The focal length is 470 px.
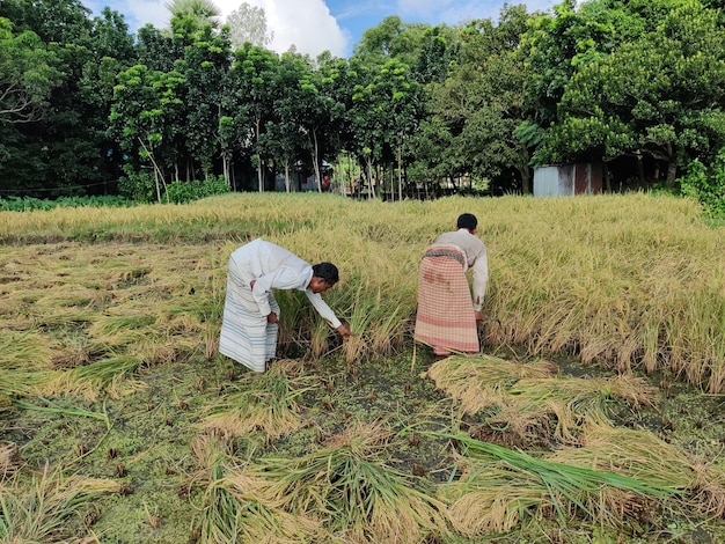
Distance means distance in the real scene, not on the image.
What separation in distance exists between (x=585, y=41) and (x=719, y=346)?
10.7 m

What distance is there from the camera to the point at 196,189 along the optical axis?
16625 mm

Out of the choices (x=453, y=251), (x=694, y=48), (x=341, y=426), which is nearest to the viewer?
(x=341, y=426)

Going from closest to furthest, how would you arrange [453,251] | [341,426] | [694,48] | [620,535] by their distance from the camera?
[620,535] < [341,426] < [453,251] < [694,48]

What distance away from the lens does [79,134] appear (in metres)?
16.6

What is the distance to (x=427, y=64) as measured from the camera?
704 inches

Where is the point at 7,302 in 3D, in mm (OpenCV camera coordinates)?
(-2872, 248, 3838)

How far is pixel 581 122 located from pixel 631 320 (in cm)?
860

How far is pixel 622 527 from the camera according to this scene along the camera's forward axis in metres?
1.61

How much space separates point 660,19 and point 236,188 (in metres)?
16.0

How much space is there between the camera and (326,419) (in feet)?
7.67

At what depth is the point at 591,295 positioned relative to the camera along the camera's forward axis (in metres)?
3.15

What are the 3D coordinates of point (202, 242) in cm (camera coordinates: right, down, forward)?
(-233, -43, 688)

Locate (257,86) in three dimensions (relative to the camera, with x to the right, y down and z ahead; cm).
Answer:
(-345, -612, 1561)

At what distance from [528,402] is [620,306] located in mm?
1149

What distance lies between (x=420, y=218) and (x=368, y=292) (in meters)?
3.83

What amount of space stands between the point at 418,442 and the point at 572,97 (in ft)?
34.7

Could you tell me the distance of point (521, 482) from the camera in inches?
69.1

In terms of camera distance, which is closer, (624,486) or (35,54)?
(624,486)

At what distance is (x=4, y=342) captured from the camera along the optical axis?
9.96ft

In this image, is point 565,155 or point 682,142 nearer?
point 682,142

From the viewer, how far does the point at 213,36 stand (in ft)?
52.7
